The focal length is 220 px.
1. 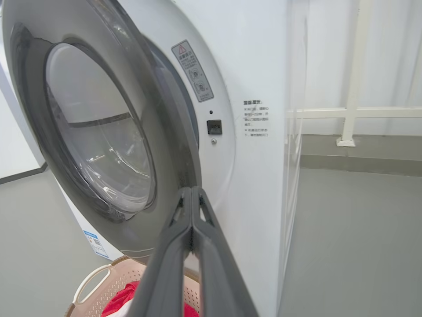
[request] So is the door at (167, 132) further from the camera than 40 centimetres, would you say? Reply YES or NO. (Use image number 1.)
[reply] NO
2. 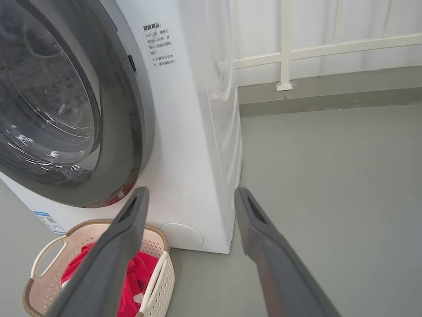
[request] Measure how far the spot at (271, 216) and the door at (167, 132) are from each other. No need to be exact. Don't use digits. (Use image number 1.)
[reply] twenty-three centimetres
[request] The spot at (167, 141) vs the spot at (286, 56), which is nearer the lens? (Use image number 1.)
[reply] the spot at (167, 141)
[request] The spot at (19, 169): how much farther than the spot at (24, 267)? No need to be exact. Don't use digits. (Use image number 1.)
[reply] eighty-one centimetres
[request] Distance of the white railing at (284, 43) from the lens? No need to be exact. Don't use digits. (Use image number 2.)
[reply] one hundred ten centimetres
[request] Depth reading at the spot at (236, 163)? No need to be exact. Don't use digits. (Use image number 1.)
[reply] thirty-two centimetres
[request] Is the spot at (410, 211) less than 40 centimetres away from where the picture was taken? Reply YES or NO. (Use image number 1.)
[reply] NO
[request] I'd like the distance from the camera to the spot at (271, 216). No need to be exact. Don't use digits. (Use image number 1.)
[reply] thirty-four centimetres
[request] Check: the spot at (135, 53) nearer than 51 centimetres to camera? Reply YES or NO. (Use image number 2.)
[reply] YES
